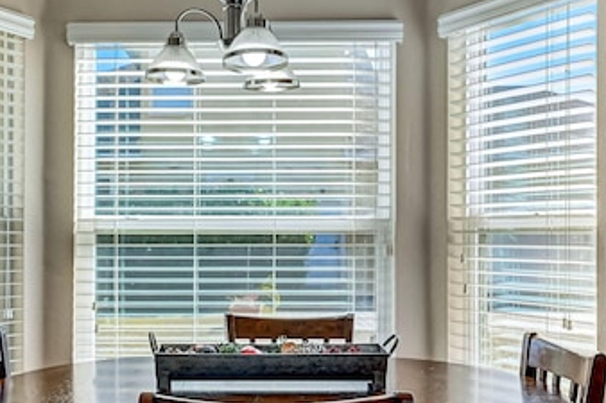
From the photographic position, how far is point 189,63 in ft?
6.99

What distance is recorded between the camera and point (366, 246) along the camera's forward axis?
2.86 m

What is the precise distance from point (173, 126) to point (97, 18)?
48cm

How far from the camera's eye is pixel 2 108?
8.77 ft

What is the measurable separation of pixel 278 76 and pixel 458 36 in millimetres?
942

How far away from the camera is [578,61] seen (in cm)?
238

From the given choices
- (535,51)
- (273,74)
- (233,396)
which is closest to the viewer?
(233,396)

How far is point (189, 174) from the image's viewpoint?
112 inches

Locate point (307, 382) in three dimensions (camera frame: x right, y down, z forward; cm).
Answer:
(1, 42, 175)

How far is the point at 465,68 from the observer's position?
9.12ft

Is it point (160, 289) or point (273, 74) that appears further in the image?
point (160, 289)

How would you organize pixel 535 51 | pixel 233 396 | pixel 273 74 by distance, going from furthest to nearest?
pixel 535 51, pixel 273 74, pixel 233 396

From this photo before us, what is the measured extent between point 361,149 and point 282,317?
0.72 m

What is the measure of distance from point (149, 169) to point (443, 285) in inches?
46.1

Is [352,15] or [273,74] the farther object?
[352,15]

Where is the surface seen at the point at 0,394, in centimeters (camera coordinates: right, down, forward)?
(-75, 48, 183)

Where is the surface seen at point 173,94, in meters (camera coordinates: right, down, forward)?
(-0.49, -0.40, 2.86)

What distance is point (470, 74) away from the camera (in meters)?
2.76

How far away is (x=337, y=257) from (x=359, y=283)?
129 mm

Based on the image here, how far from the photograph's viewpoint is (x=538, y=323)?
2479 millimetres

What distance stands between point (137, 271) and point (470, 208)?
1.24 metres

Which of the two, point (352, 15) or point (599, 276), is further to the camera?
point (352, 15)

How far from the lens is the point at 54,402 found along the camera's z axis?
69.3 inches
